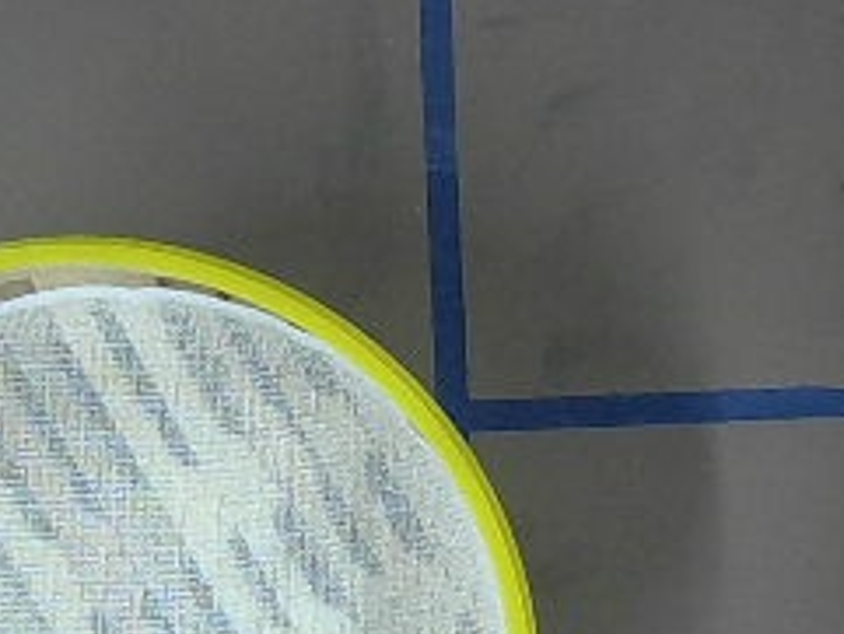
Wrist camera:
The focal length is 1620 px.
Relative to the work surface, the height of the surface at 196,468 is 85 mm.
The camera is 509 mm above the work surface.
